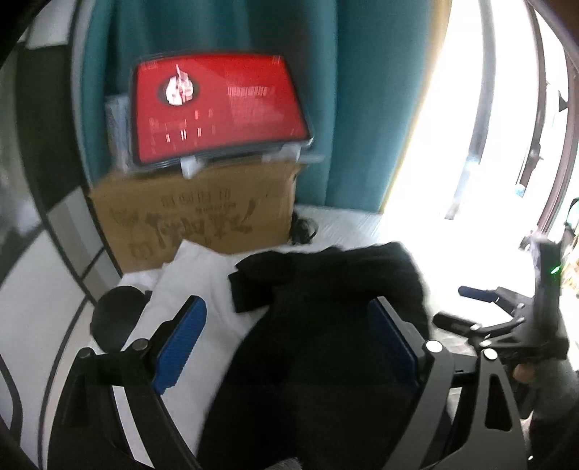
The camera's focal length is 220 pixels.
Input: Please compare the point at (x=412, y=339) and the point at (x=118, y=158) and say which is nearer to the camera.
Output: It looks like the point at (x=412, y=339) is nearer.
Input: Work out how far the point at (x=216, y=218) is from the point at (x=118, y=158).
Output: The distance is about 16.5 cm.
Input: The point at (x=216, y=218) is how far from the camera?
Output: I'd estimate 27.3 cm.
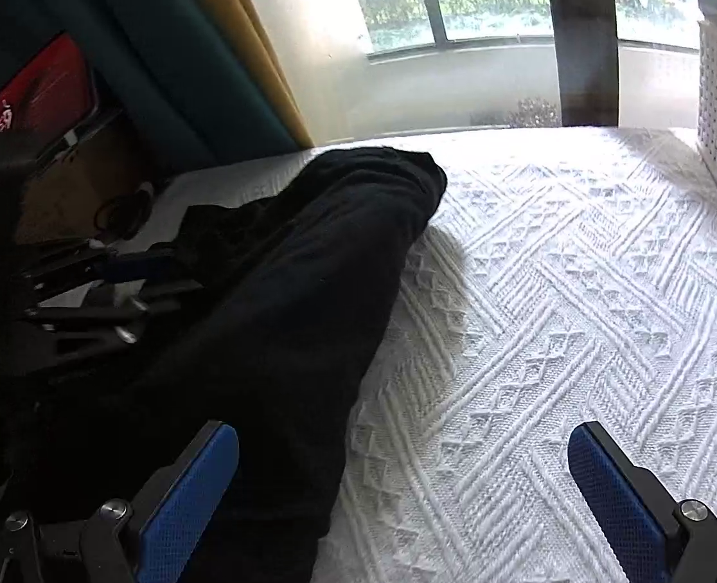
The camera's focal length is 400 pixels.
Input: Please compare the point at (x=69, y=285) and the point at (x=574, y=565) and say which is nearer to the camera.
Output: It looks like the point at (x=574, y=565) is nearer.
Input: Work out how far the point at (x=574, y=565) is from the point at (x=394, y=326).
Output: The distance is about 15.0 cm.
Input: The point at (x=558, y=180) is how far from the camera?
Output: I'd estimate 24.7 cm.
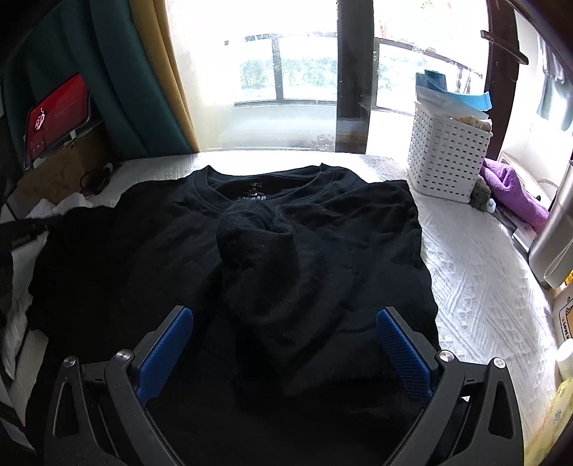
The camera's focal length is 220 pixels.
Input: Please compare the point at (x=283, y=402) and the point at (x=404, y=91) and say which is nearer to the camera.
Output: It looks like the point at (x=283, y=402) is nearer.
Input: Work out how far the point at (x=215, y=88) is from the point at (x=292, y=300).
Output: The distance is about 42.7 cm.
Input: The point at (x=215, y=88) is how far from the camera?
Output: I'd estimate 34.3 cm.
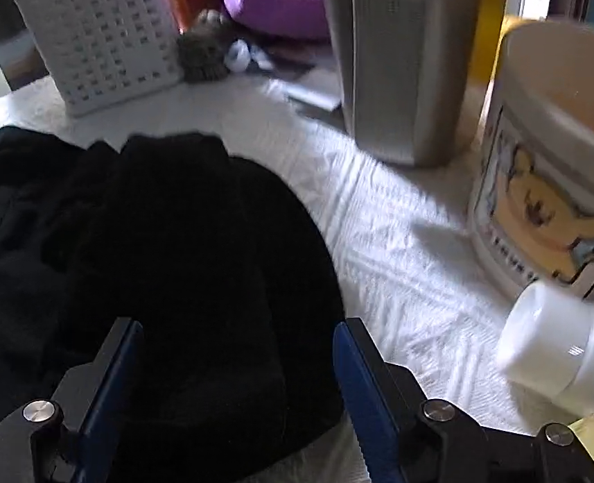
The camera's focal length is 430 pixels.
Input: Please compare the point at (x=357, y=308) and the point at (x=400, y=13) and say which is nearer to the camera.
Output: It looks like the point at (x=400, y=13) is nearer.
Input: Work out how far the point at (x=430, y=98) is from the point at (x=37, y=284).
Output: The distance is about 18.6 cm.
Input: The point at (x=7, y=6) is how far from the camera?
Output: I'd estimate 31.8 cm.
